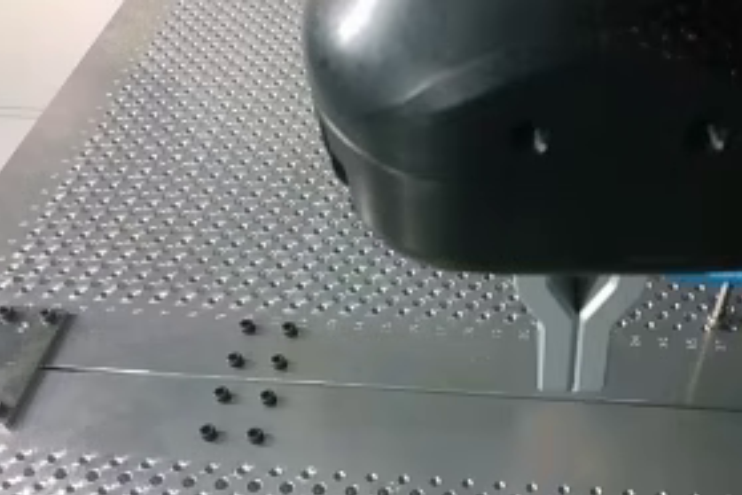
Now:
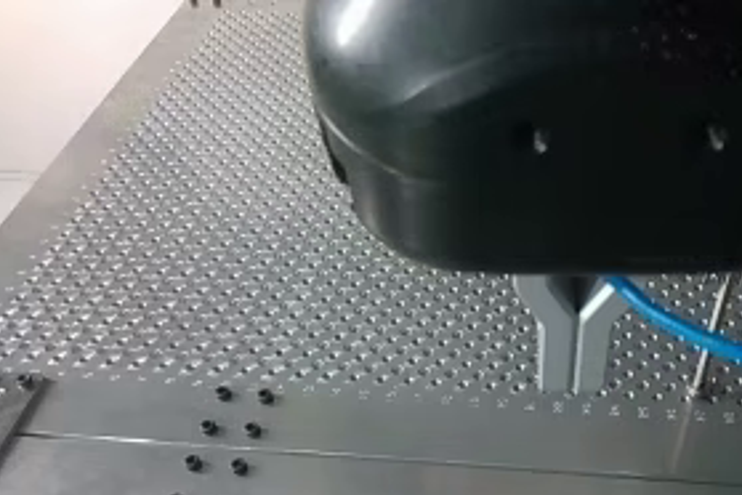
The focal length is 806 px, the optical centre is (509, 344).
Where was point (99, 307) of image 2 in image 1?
[116, 241]
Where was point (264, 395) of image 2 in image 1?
[288, 328]
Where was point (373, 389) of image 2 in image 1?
[395, 322]
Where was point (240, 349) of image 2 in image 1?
[261, 283]
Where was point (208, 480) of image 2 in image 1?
[239, 411]
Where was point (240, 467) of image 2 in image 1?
[269, 398]
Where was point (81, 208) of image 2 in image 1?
[89, 142]
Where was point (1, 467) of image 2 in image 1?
[31, 400]
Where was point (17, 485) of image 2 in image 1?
[48, 418]
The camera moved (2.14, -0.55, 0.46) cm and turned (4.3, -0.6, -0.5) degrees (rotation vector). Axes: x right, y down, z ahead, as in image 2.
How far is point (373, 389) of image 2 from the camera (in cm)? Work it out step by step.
In image 1: (395, 322)
Lens distortion: small
With the camera's turn undone = (395, 322) rotated by (-4.3, 0.6, 0.5) degrees = (403, 382)
Parallax in x = 403 − 373 = 30 px
Pixels from centre = 403 − 509 = -106 px
Depth = (focal length × move right − pixels from centre × move ahead) / parallax = (806 × 2.14 − (-106) × 0.46) / 30 = (1724.84 − (-48.76)) / 30 = 1773.6 / 30 = 59.1 cm
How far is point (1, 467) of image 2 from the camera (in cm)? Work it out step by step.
In image 1: (31, 400)
Lens distortion: small
With the camera's turn undone = (31, 400) rotated by (-4.3, 0.6, 0.5) degrees = (38, 457)
Parallax in x = 38 − 1 = 37 px
Pixels from centre = 38 − 509 = -471 px
Depth = (focal length × move right − pixels from centre × move ahead) / parallax = (806 × 2.14 − (-471) × 0.46) / 37 = (1724.84 − (-216.66)) / 37 = 1941.5 / 37 = 52.5 cm
